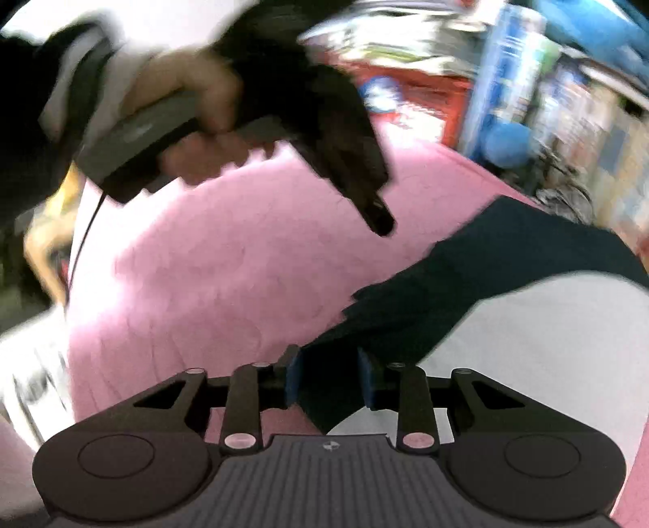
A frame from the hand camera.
Q: Distance between the spot at (286,193) and the spot at (243,295) please
Give it in cm. Digits only.
A: 14.9
Q: distance camera the spot at (513,61)
Give it in cm. Digits only.
A: 28.2
Q: In this picture, how far from the camera is the spot at (243,295) (cm)? Digits only.
A: 22.5
